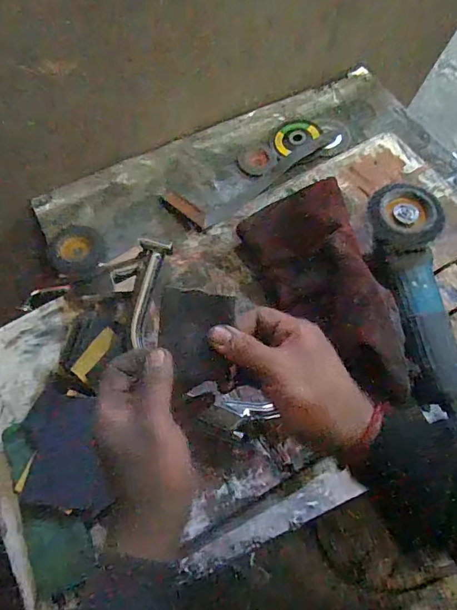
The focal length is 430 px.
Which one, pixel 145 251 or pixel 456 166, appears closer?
pixel 145 251

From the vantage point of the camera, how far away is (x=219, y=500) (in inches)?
18.53

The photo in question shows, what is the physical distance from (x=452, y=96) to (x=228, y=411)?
133.4 cm

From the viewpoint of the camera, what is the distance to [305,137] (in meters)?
0.720

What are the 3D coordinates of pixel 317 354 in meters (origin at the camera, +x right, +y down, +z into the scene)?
(0.065, 0.036, 0.309)

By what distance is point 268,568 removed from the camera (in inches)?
17.68

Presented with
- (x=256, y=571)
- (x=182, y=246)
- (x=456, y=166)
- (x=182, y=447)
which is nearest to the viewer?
(x=182, y=447)

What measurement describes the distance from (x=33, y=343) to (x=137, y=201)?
0.270m

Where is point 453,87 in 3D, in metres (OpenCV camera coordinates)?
(0.709, -0.683, 1.338)

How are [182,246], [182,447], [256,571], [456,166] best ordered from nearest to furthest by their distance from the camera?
[182,447] < [256,571] < [182,246] < [456,166]

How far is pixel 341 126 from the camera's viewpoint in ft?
2.433

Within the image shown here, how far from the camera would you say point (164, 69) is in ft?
2.165

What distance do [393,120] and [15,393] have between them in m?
0.738

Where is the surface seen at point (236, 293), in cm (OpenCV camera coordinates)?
(1.1, -1.6, 58.5)

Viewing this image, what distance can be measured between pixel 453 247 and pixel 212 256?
0.346 meters

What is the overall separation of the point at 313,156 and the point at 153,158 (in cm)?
26.6

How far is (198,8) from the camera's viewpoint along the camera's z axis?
641mm

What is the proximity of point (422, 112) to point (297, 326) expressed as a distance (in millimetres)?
1294

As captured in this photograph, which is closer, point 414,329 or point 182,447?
point 182,447

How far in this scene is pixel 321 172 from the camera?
0.660m

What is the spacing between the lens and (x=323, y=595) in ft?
1.409

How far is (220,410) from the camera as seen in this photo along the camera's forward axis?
493mm

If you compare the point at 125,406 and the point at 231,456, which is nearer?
the point at 125,406
